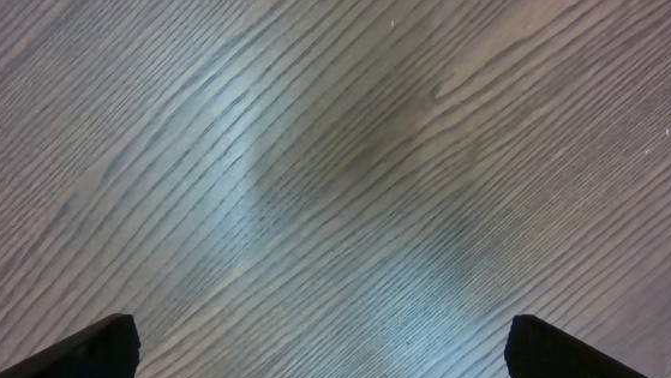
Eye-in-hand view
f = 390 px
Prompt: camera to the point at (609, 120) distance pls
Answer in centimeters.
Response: 29.4 centimeters

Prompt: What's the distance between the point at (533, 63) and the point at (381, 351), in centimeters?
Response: 24.3 centimeters

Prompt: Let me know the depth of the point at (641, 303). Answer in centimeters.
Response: 32.6 centimeters

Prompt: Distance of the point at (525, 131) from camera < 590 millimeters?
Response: yes

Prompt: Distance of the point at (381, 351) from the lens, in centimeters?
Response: 31.1 centimeters

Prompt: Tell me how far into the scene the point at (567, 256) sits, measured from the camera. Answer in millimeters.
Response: 312 millimeters

